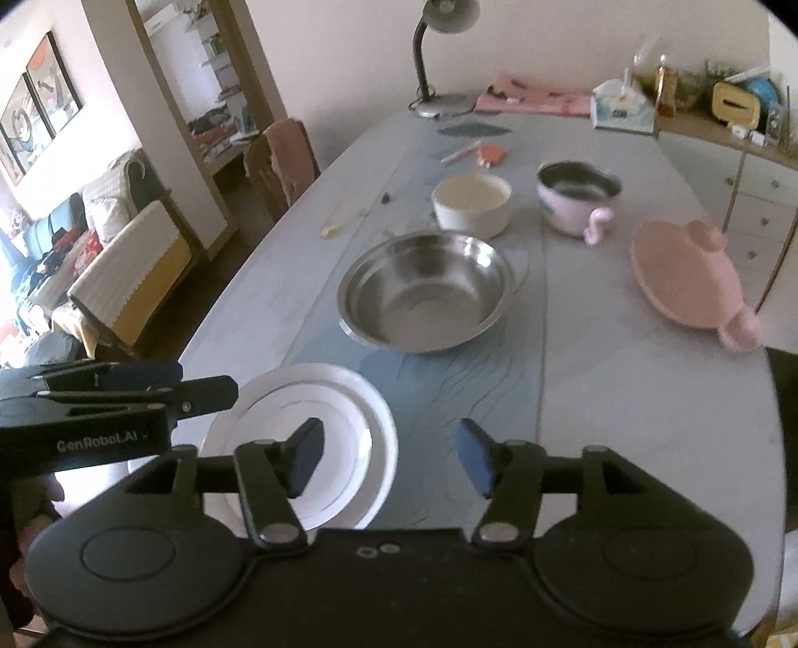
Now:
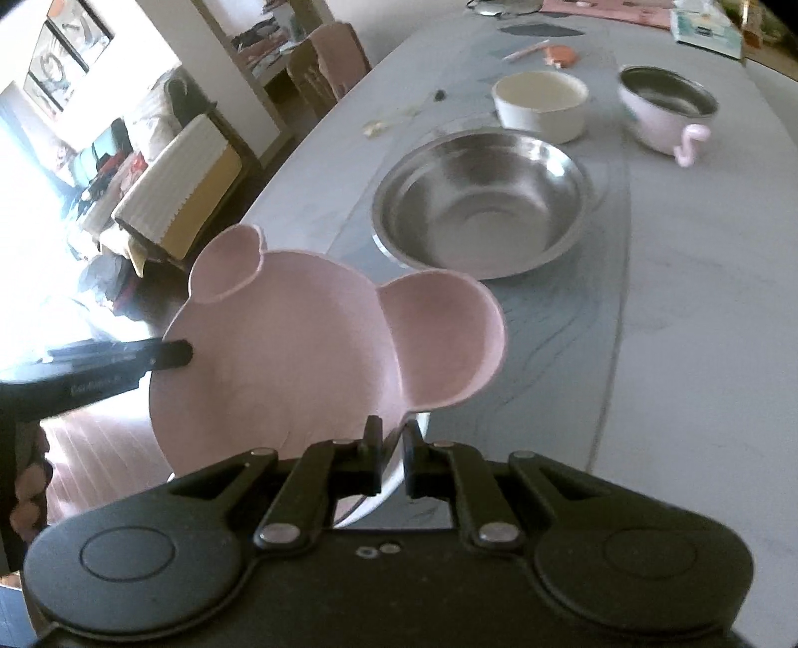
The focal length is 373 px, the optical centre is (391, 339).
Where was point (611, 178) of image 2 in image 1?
[531, 263]
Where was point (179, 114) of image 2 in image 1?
[135, 198]
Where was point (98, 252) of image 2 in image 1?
[48, 329]
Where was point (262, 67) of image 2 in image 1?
[212, 156]
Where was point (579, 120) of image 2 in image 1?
[505, 215]
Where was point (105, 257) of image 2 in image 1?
[56, 336]
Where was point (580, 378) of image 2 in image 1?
[514, 420]
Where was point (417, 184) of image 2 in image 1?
[373, 278]
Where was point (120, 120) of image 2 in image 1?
[78, 195]
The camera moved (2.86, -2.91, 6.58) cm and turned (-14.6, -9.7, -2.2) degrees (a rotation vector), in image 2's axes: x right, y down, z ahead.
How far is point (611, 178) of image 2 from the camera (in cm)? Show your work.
In image 1: (531, 263)
Lens distortion: too large to triangulate
Estimated depth: about 30.8 cm
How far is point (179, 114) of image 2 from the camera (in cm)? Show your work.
In image 1: (135, 198)
Lens distortion: too large to triangulate
Estimated depth: about 148.9 cm
